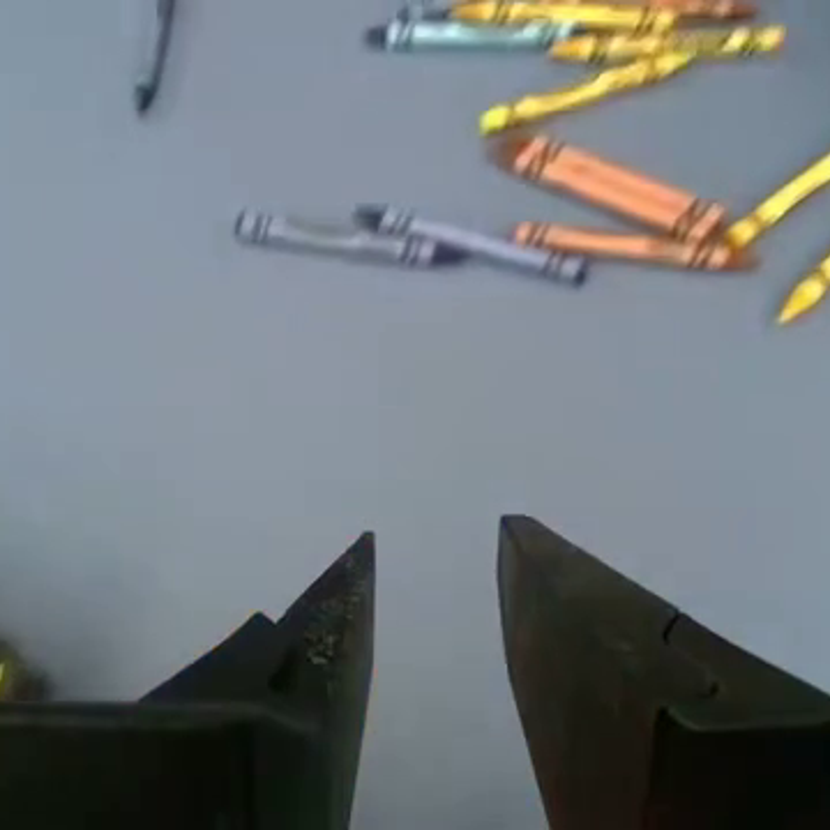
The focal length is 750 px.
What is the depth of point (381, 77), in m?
0.319
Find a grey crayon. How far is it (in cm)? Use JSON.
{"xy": [542, 263], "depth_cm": 28.1}
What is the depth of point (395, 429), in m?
0.270
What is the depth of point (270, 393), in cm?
27.9
